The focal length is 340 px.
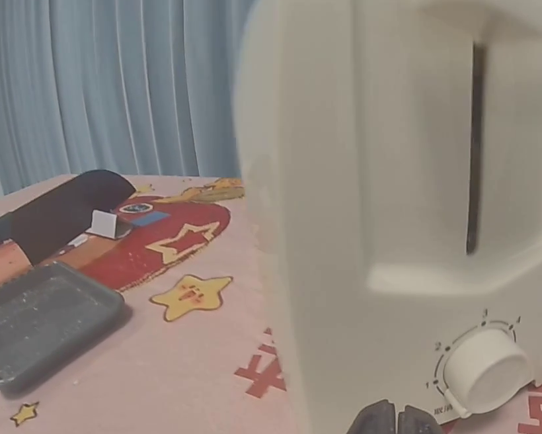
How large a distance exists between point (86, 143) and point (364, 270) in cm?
206.4

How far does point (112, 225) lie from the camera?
398 mm

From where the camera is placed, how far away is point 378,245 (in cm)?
8.6

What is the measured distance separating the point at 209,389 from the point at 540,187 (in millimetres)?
173

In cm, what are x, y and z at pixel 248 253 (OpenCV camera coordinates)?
(-2.1, 3.1, 31.3)

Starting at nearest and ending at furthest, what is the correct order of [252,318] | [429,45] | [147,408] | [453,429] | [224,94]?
[429,45] → [453,429] → [147,408] → [252,318] → [224,94]

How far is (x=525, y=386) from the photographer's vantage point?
0.117 meters

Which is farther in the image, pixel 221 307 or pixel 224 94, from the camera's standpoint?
pixel 224 94

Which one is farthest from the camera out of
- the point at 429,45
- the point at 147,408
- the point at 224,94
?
the point at 224,94

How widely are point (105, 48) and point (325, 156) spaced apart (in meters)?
1.814

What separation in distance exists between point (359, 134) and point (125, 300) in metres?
0.246

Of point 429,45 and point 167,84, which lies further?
point 167,84

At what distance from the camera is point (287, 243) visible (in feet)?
0.284

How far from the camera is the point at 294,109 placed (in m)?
0.077

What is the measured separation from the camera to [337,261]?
87 millimetres

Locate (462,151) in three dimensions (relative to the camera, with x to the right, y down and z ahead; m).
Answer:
(0.048, -0.018, 0.078)

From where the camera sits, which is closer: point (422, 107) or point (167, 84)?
point (422, 107)

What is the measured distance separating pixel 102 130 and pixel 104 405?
1.797 metres

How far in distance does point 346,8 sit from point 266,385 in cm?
16.1

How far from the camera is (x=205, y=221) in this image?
1.350 feet

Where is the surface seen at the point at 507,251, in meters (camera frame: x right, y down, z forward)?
(0.073, 0.011, 0.090)

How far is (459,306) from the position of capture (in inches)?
3.51

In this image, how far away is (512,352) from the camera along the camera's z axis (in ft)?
0.277
